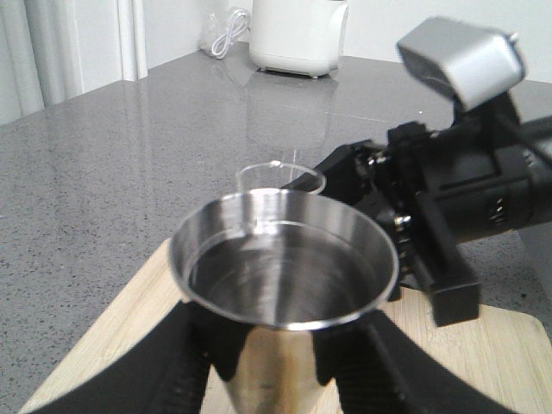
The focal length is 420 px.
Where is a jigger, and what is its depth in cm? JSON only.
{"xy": [279, 269], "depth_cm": 11.3}
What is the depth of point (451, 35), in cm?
18.9
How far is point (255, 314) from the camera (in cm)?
11.2
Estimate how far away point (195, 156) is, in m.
0.526
